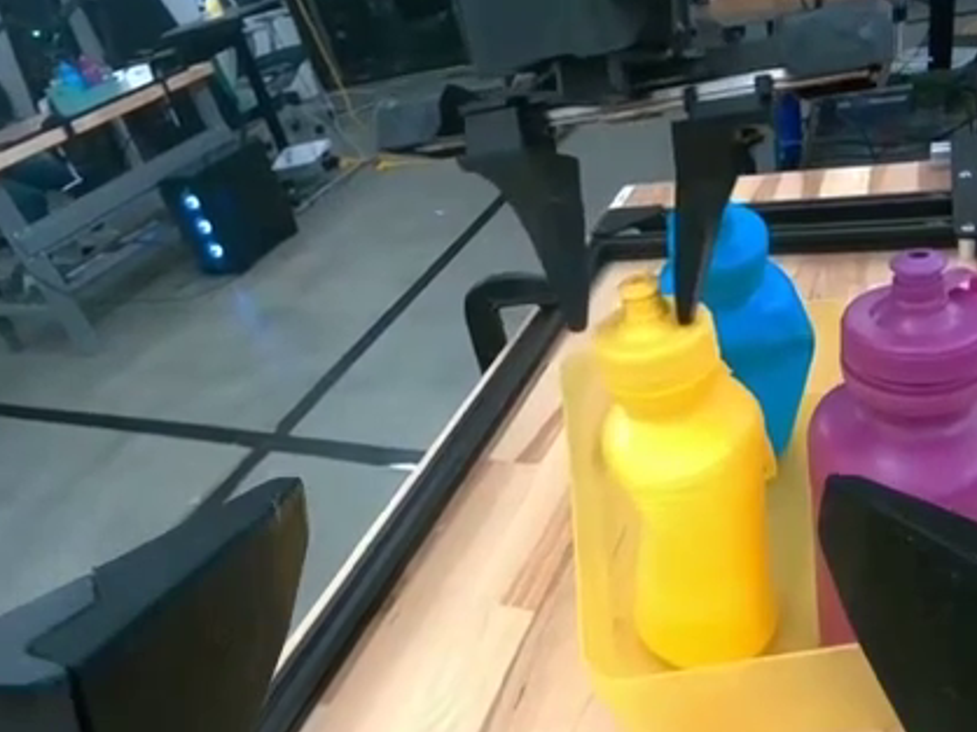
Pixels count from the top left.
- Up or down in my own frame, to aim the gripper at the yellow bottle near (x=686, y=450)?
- down
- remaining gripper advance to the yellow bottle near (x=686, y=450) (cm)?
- 16.7 cm
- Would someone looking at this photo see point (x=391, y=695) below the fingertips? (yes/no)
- yes
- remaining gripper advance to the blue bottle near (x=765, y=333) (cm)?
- 27.7 cm
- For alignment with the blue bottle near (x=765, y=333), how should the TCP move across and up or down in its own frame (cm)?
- right 12.1 cm and down 5.5 cm
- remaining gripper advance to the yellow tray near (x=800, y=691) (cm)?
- 14.4 cm
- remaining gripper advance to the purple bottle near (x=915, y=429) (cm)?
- 13.8 cm
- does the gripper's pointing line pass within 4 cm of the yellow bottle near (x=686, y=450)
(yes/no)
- no
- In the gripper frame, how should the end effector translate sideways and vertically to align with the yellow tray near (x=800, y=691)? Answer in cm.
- right 10.6 cm and down 16.4 cm
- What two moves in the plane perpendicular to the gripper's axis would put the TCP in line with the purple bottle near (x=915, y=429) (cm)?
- right 12.8 cm and down 4.8 cm
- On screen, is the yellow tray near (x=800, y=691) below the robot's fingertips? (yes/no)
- yes
